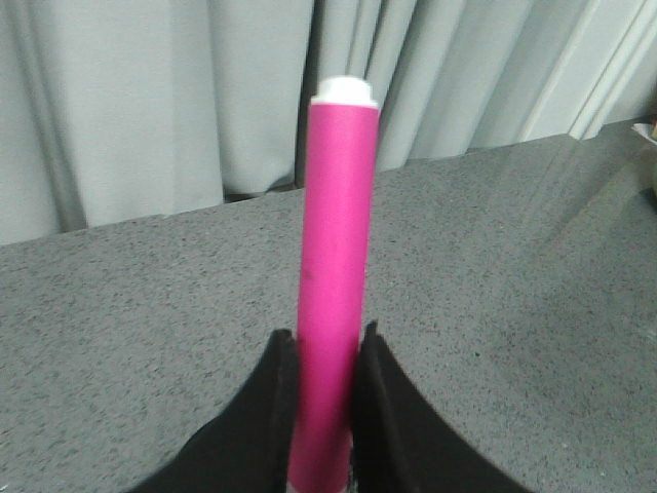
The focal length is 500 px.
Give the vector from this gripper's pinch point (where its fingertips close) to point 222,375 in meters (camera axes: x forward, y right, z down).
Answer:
(0.238, -0.074, 0.071)

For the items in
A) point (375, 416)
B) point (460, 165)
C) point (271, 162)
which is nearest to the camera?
point (375, 416)

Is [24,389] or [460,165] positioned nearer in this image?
[24,389]

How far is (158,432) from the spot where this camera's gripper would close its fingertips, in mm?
242

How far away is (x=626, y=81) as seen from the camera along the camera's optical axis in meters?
0.779

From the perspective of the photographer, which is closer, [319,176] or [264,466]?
[264,466]

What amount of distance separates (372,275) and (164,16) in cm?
26.9

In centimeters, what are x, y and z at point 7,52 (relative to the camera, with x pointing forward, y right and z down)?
(33.3, -20.9, -11.3)

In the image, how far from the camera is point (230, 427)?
2.91 inches

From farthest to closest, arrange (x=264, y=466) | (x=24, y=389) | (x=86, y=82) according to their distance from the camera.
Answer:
(x=86, y=82) > (x=24, y=389) > (x=264, y=466)

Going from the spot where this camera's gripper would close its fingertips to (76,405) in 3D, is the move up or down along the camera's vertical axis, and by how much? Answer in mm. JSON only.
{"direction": "down", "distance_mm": 77}

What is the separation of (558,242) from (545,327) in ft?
0.489

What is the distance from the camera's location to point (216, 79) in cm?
44.4

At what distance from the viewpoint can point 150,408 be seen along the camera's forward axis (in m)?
0.324

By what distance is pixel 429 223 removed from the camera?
551 millimetres

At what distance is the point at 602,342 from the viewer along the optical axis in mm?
466

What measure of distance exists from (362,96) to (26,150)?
0.363 meters

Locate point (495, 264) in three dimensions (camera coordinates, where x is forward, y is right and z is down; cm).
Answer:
(52.1, 17.1, 3.9)

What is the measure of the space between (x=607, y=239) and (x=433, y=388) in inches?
13.85

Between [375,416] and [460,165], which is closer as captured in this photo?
[375,416]

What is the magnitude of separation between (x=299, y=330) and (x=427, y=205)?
490 mm

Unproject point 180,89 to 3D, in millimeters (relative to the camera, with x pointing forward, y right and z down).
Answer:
(388, -114, -104)

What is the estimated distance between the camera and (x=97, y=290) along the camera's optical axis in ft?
1.261

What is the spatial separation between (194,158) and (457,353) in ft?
0.915

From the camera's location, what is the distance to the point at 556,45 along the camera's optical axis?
66.2 centimetres

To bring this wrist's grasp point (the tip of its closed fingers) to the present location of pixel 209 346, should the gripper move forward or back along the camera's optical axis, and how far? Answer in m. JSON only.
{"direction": "forward", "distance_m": 0.253}

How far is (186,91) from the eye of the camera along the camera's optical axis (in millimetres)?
394
